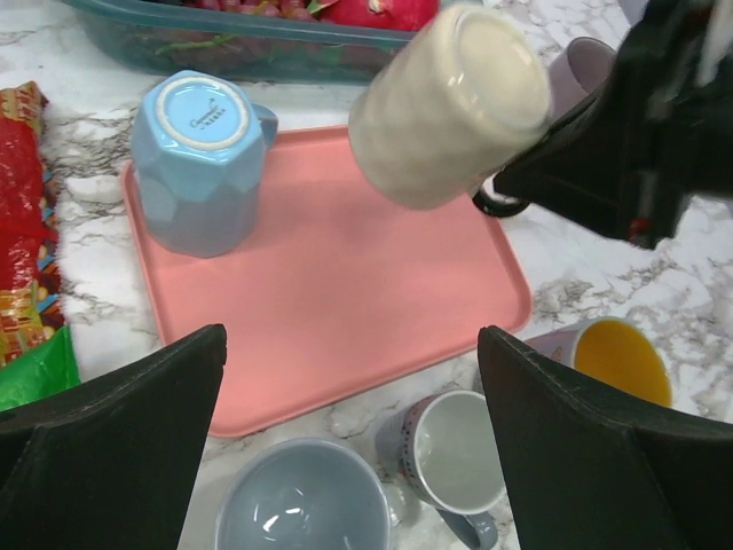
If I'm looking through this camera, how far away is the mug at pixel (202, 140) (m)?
0.238 meters.
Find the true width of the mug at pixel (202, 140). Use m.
0.071 meters.
